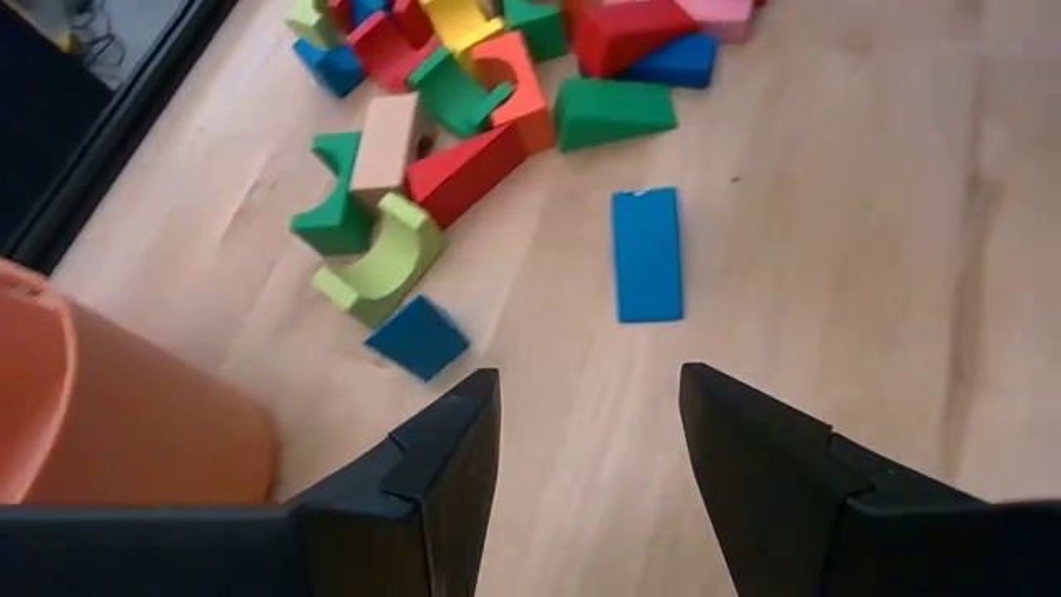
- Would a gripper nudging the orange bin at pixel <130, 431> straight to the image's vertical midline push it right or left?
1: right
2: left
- 1: right
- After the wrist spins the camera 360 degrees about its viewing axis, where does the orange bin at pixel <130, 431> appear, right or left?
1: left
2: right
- 1: left
